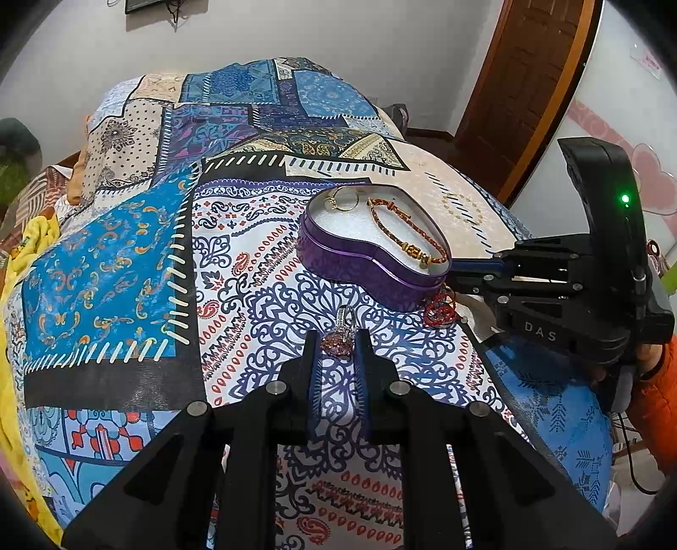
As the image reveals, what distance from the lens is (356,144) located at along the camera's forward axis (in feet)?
0.94

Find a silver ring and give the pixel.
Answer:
(342,334)

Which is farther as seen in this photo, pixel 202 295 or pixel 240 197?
pixel 240 197

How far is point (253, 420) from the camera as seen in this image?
2.49 inches

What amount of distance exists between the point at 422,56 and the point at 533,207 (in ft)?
4.10

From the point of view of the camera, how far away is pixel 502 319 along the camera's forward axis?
123 millimetres

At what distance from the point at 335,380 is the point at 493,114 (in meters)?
2.12

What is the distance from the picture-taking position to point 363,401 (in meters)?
0.08

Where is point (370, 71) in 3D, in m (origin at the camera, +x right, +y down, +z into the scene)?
(0.196, -1.259, 1.263)

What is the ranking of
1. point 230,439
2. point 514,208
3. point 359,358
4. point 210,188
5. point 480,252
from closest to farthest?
1. point 230,439
2. point 359,358
3. point 210,188
4. point 480,252
5. point 514,208

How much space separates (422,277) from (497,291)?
5.0 cm

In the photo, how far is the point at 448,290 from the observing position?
0.18 meters

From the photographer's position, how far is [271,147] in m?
0.23

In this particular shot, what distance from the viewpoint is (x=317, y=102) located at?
1.832 feet

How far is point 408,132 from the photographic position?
5.831 ft

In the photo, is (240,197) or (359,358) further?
(240,197)

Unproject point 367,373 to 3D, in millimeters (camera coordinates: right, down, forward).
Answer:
(10, 37, 90)

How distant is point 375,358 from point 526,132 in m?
1.92

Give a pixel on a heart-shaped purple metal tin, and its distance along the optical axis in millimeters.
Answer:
(364, 265), 153 millimeters
